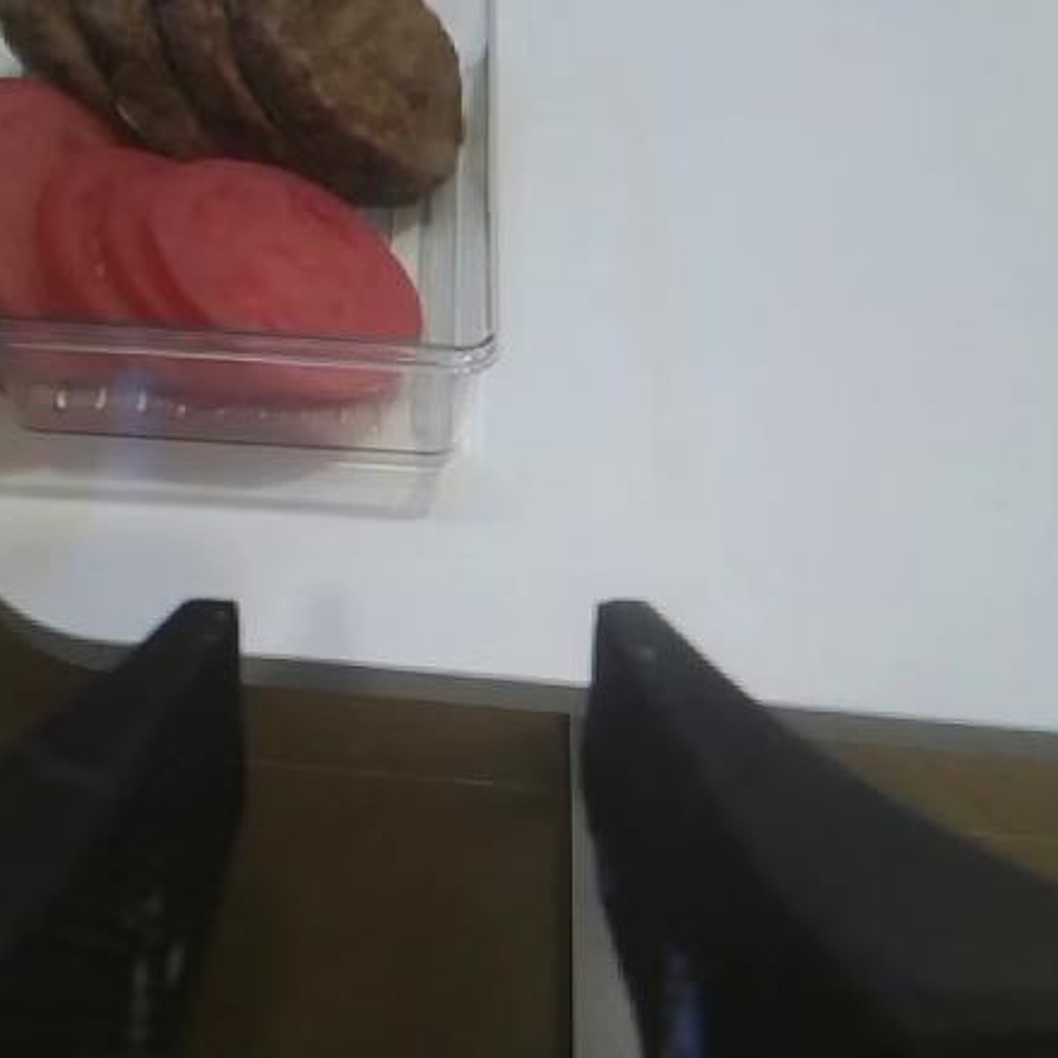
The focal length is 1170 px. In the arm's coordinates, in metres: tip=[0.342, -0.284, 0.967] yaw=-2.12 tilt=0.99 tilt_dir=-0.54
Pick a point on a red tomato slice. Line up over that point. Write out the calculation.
Red tomato slice: pixel (13, 131)
Spot straight below the gripper: (413, 983)
Gap right in the picture ≈ -0.104 m
Gap up in the picture ≈ 0.189 m
Picture right, in the arm's axes = (cos(yaw), sin(yaw)) = (cos(-2.12), sin(-2.12)) = (-0.522, -0.853)
Picture up, in the arm's axes = (-sin(yaw), cos(yaw)) = (0.853, -0.522)
Move = gap right · picture right + gap up · picture up = -0.104 · (-0.522, -0.853) + 0.189 · (0.853, -0.522) = (0.216, -0.010) m
Target = tip + move = (0.342, -0.284) + (0.216, -0.010) = (0.558, -0.294) m
Distance to move = √(0.216² + (-0.010)²) = 0.216 m
Lined up already (within 0.02 m)? 0.216 ≥ 0.02, so no
